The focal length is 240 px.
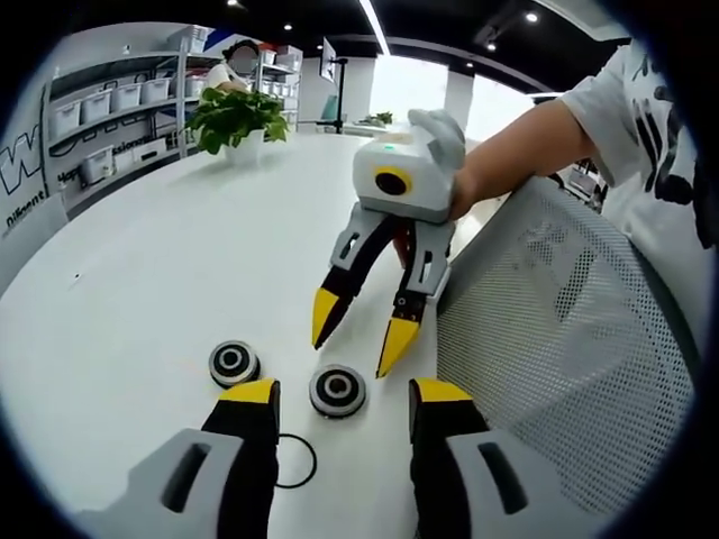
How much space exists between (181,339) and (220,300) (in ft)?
0.22

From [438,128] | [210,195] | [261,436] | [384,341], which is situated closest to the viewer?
[261,436]

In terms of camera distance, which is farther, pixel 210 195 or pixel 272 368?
pixel 210 195

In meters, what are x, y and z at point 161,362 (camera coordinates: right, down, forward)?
(-0.186, 0.085, 0.160)

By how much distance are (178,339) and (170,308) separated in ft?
0.17

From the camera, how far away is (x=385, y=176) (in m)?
0.15

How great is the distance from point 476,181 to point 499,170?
1.39 inches

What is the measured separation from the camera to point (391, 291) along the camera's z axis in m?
0.28

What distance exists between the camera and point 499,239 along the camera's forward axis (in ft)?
0.80

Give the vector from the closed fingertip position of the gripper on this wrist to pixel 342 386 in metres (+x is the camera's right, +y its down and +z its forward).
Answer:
(-0.013, 0.025, 0.046)

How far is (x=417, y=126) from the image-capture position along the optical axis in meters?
0.14

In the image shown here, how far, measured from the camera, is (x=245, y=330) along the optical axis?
0.686 ft

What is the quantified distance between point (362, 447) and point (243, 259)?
0.26 m

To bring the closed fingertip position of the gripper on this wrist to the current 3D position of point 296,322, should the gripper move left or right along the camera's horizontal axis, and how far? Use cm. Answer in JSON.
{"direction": "left", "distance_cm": 6.2}

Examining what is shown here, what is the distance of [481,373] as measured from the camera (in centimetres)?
19.4

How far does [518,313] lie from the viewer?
189 millimetres

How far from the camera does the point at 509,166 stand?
0.21 meters

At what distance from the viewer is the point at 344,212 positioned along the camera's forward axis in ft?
1.42

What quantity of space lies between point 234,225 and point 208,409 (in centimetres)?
31.0

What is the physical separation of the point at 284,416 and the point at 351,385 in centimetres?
5.7

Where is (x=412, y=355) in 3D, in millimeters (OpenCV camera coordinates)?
(54, 77, 211)

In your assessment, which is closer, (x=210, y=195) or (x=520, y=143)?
(x=520, y=143)

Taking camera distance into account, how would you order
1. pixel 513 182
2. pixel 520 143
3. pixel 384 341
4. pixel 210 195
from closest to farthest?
pixel 384 341 < pixel 520 143 < pixel 513 182 < pixel 210 195

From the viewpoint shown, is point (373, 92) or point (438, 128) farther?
point (373, 92)

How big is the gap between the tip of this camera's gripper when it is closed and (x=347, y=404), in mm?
52

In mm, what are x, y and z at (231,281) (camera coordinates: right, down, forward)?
(-148, 9, 260)

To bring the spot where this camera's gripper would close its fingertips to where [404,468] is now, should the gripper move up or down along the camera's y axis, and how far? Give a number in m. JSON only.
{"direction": "down", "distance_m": 0.083}
